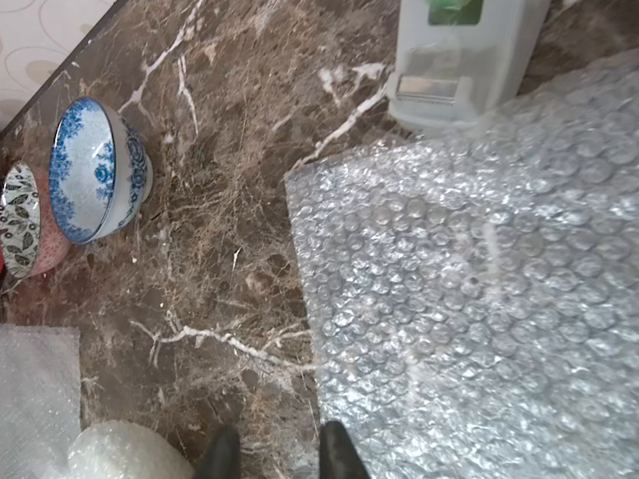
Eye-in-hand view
In the photo, does the bowl @ x=99, y=162 need to be moved right or left to come in line with the stationary gripper?
right

Would the fingertips undershoot the level of the bowl @ x=99, y=162 were the gripper moved 24 inches forward along its axis?
nope

